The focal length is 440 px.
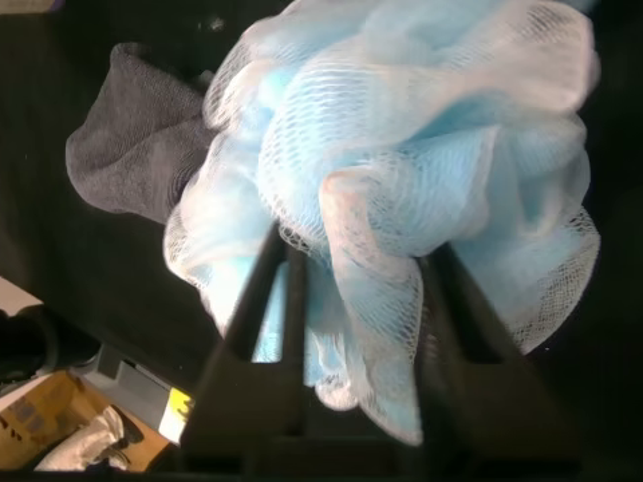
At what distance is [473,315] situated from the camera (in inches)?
3.49

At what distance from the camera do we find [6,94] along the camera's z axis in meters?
0.336

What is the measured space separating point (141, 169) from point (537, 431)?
0.198m

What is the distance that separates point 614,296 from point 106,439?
2952 millimetres

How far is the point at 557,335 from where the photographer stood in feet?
0.675

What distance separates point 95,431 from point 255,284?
2.959 meters

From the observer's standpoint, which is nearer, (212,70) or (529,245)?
(529,245)

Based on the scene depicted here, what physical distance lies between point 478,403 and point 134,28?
26.6cm

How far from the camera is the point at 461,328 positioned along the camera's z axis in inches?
3.55

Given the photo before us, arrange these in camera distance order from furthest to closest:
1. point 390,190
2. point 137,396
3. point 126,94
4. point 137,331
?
point 137,396, point 137,331, point 126,94, point 390,190

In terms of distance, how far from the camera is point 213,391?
0.244 feet

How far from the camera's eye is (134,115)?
214mm

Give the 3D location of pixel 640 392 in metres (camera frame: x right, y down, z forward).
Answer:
(0.147, 0.070, 0.198)

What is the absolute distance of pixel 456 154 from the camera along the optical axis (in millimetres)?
96

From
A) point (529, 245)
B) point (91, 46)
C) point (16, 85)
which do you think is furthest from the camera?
point (16, 85)

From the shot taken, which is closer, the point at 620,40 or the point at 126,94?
the point at 620,40

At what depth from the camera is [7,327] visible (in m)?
0.454

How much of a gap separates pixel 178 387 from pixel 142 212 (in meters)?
0.273

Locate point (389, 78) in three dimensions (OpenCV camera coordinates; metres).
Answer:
(0.015, -0.036, 0.096)

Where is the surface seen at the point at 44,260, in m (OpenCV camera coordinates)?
(-0.282, 0.020, 0.439)

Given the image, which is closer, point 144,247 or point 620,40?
point 620,40

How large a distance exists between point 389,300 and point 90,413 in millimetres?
3109

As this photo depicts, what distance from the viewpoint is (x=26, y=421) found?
239.4 centimetres
